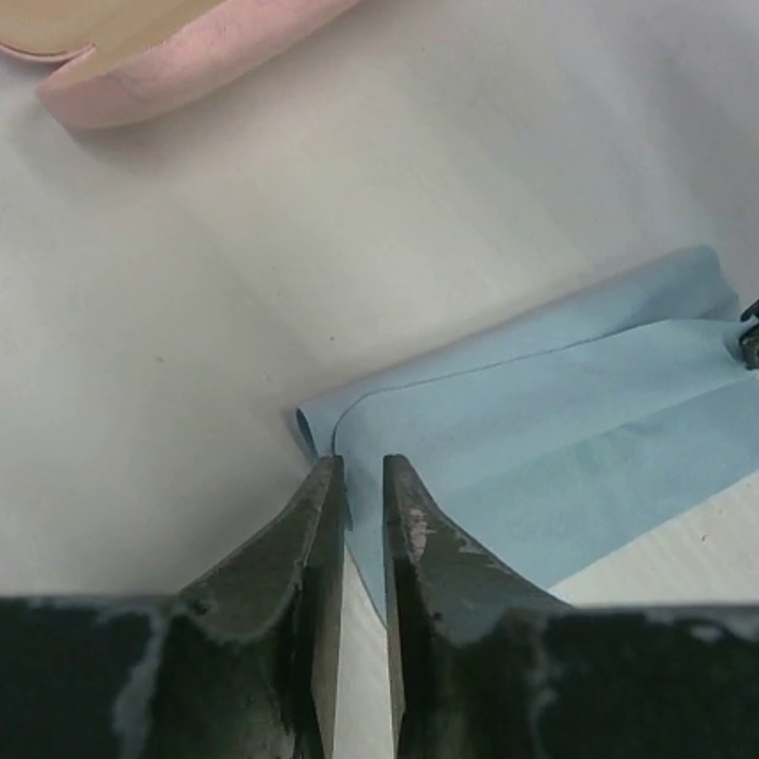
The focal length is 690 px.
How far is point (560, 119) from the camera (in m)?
0.214
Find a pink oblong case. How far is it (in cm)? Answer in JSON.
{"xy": [179, 39], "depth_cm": 12.9}
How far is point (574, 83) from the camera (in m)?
0.220
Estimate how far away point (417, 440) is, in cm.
16.8
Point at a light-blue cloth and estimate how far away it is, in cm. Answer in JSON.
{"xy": [576, 426], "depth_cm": 18.3}
